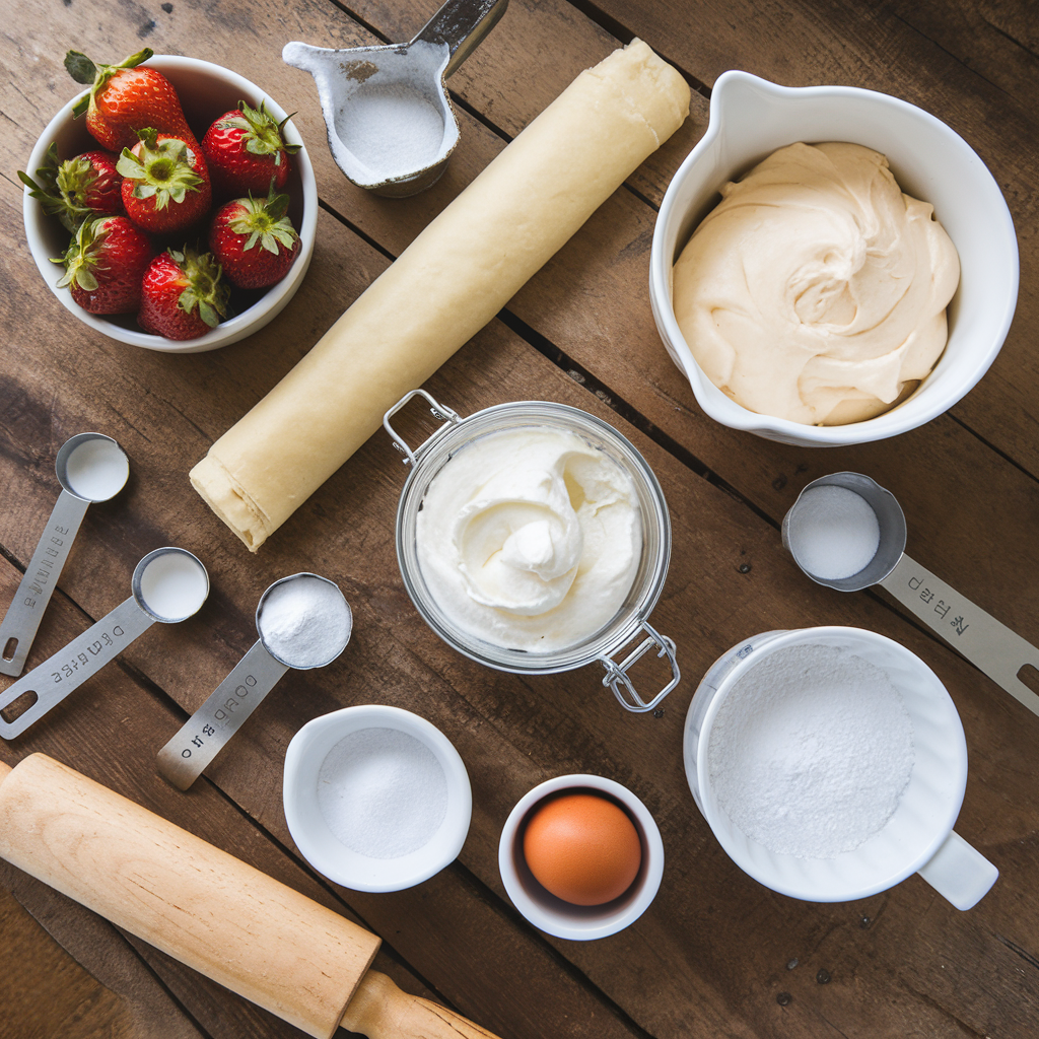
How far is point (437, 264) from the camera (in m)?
0.596
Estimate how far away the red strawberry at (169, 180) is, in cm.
53.6
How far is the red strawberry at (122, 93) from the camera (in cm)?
54.1
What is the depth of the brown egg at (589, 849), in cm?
58.0
